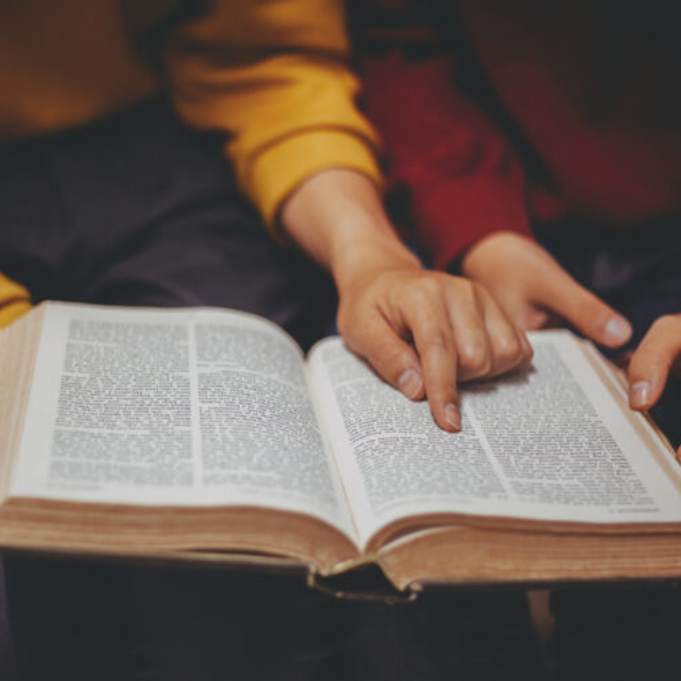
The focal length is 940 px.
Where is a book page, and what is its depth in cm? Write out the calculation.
Position in the image: (495, 445)
Opposite edges: (325, 424), (676, 464)
Size in the image = sqrt((676 - 325)^2 + (464 - 424)^2) = 353 px
True size: about 16.6 cm
Depth = focal length * true size / size in the image = 940 * 16.6 / 353 = 44.2 cm
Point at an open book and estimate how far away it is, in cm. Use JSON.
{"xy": [314, 459], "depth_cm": 42.6}
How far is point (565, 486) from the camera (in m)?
0.42
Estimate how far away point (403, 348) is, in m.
0.47
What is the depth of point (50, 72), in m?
0.60
